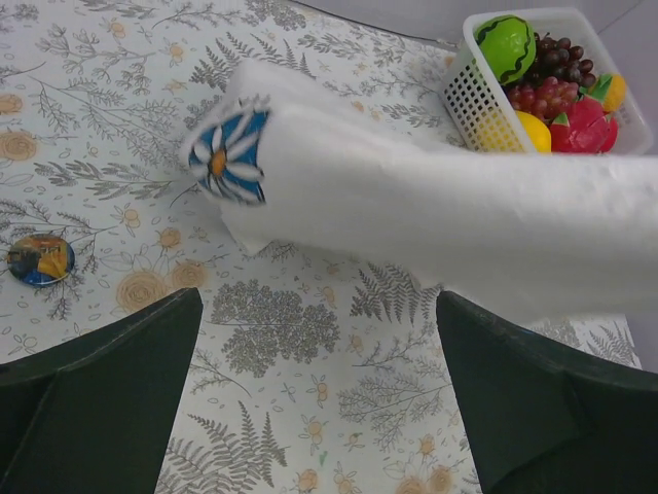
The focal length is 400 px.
**Question:** I'd like the distance from the camera to the brooch at (x=39, y=258).
**Answer:** about 31.0 cm

**Question:** Compare the spot at pixel (x=408, y=78) with the spot at pixel (x=469, y=326): which one is closer to the camera?
**Answer:** the spot at pixel (x=469, y=326)

**Question:** Is the spot at pixel (x=174, y=127) farther from the camera than the spot at pixel (x=55, y=325)?
**Answer:** yes

